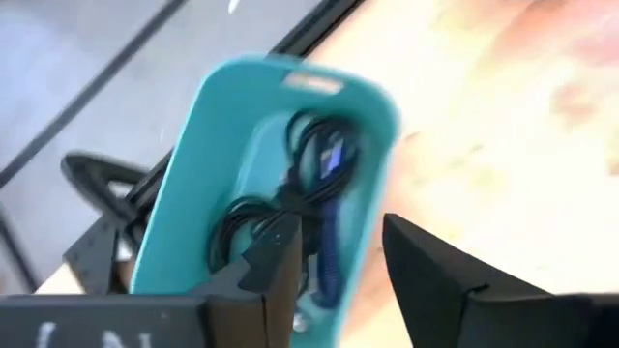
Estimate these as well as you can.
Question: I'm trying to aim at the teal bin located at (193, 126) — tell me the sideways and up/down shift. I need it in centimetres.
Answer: Left: 10.3 centimeters, up: 0.9 centimeters.

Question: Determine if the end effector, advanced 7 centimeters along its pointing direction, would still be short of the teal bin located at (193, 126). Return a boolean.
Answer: True

